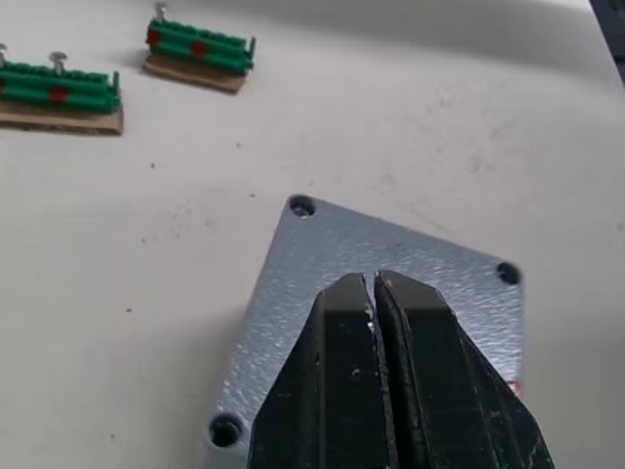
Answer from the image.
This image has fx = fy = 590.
Prompt: Who is nearer to the camera, the spot at pixel (x=487, y=398) or the lid located at (x=352, y=251)?
(a) the lid located at (x=352, y=251)
(b) the spot at pixel (x=487, y=398)
Response: (b) the spot at pixel (x=487, y=398)

Prompt: In terms of depth, which comes first from the camera: the spot at pixel (x=567, y=58) or the spot at pixel (x=489, y=230)?
(a) the spot at pixel (x=489, y=230)
(b) the spot at pixel (x=567, y=58)
Response: (a) the spot at pixel (x=489, y=230)

Prompt: What depth does the camera see the spot at pixel (x=475, y=58) at?
(a) 163 millimetres
(b) 648 millimetres
(c) 325 millimetres
(d) 81 millimetres
Response: (c) 325 millimetres

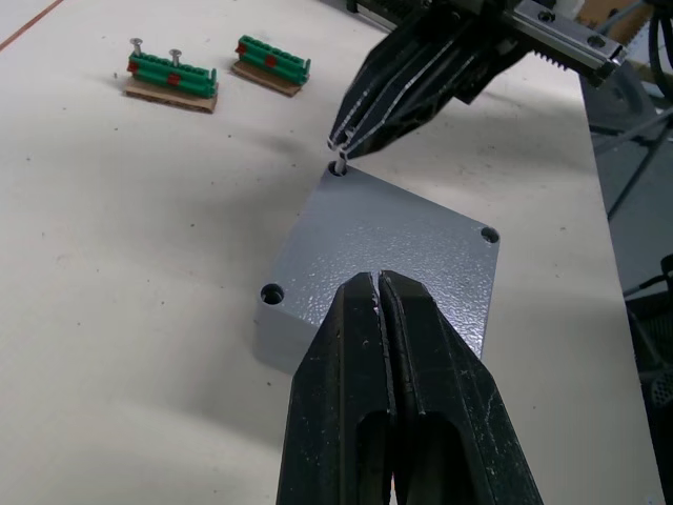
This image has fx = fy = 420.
Prompt: Who is nearer to the camera, the spot at pixel (x=564, y=152) or the table located at (x=126, y=263)?
(a) the table located at (x=126, y=263)
(b) the spot at pixel (x=564, y=152)
Response: (a) the table located at (x=126, y=263)

Prompt: In terms of depth, which comes first from the camera: the spot at pixel (x=104, y=280) or the spot at pixel (x=572, y=330)?
(a) the spot at pixel (x=104, y=280)
(b) the spot at pixel (x=572, y=330)
Response: (a) the spot at pixel (x=104, y=280)

Prompt: What depth does the camera see the spot at pixel (x=128, y=180) at?
(a) 212 millimetres
(b) 305 millimetres
Response: (a) 212 millimetres

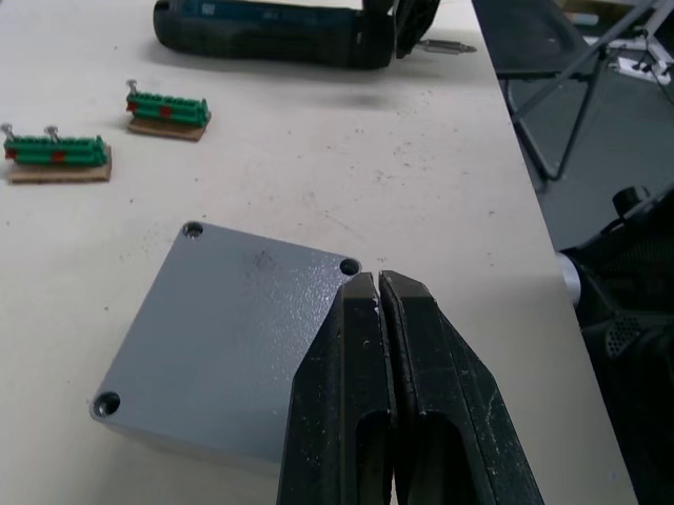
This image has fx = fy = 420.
Prompt: Who is nearer to the camera, the spot at pixel (x=480, y=246) or the lid located at (x=228, y=336)?
(a) the spot at pixel (x=480, y=246)
(b) the lid located at (x=228, y=336)
Response: (b) the lid located at (x=228, y=336)

Prompt: In terms of depth, which comes first from the camera: the spot at pixel (x=206, y=122) or the spot at pixel (x=302, y=371)?
(a) the spot at pixel (x=206, y=122)
(b) the spot at pixel (x=302, y=371)
Response: (b) the spot at pixel (x=302, y=371)

Prompt: What depth does the camera see the spot at pixel (x=233, y=84) at?
(a) 142 millimetres
(b) 297 millimetres
(c) 33 millimetres
(d) 68 millimetres
Response: (b) 297 millimetres

